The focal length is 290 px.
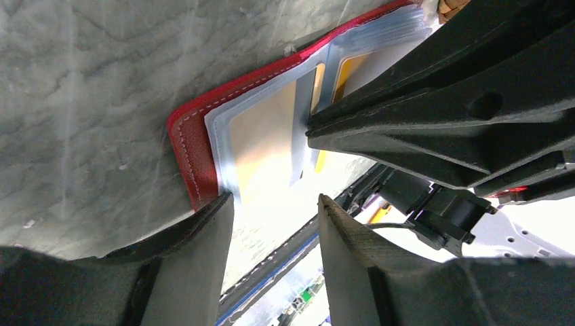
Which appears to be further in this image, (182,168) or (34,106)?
(182,168)

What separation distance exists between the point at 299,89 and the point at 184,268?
86mm

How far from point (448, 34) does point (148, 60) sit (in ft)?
0.321

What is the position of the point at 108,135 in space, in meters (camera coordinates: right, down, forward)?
(-0.052, -0.009, 0.084)

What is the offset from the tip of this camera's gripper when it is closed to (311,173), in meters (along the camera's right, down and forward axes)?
(0.025, -0.011, 0.073)

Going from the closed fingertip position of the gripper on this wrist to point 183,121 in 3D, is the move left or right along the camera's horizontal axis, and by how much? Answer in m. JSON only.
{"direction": "left", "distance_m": 0.029}

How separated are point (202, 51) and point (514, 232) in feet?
1.298

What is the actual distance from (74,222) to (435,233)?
394 millimetres

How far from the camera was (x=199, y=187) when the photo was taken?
12.7 centimetres

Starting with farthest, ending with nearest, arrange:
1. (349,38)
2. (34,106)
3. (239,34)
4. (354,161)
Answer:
(354,161) > (349,38) > (239,34) > (34,106)

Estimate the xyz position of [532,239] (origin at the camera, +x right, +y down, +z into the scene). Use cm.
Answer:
(27.5, 8.3, 32.4)

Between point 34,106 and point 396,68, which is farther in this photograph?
point 396,68

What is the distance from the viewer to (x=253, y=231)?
0.717 feet

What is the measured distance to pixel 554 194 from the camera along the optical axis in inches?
4.41

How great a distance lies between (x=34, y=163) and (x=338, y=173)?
0.798 feet

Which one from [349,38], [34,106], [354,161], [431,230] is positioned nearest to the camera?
[34,106]

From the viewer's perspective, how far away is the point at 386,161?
0.145m

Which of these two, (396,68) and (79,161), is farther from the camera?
(396,68)

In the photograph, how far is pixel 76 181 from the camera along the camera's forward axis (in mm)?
87

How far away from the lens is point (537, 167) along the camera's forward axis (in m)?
0.104

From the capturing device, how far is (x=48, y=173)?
0.079 metres

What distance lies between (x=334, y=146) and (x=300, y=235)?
211 mm

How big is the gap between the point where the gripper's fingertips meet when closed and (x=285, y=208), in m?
0.088

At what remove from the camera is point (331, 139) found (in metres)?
0.137

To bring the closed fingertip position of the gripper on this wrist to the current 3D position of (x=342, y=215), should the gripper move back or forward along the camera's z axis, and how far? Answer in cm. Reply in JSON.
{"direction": "back", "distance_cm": 3.9}

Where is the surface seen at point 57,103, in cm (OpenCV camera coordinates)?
(-5.5, -1.5, 6.9)

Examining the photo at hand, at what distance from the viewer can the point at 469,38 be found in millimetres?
95
